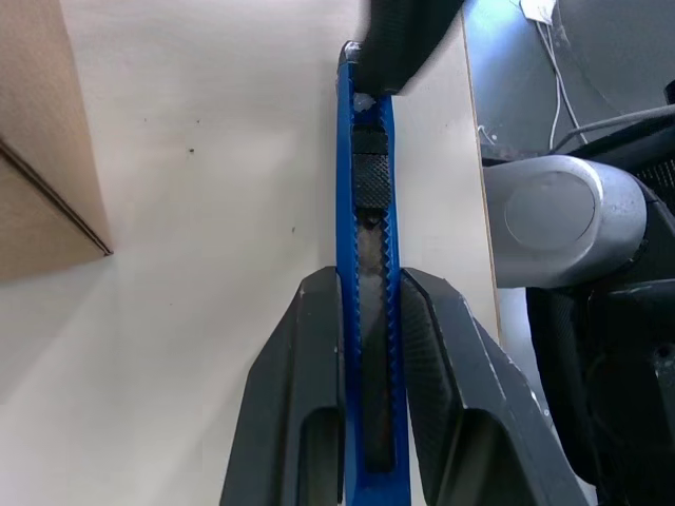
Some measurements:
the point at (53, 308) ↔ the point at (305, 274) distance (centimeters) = 6.3
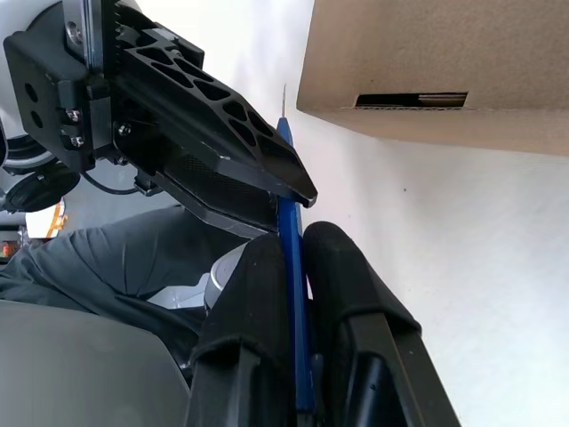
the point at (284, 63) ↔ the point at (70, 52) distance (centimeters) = 15.1
